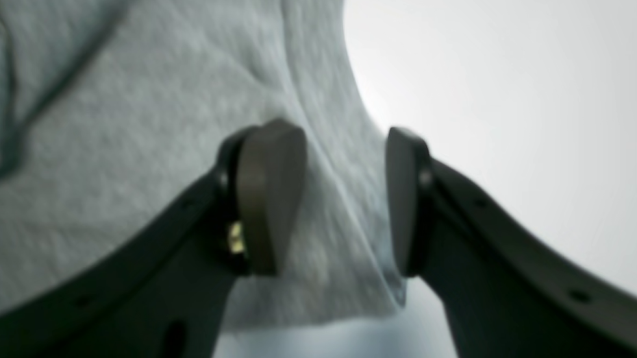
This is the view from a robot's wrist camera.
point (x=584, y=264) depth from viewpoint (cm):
17
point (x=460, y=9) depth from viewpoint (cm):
17
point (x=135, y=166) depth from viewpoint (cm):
16
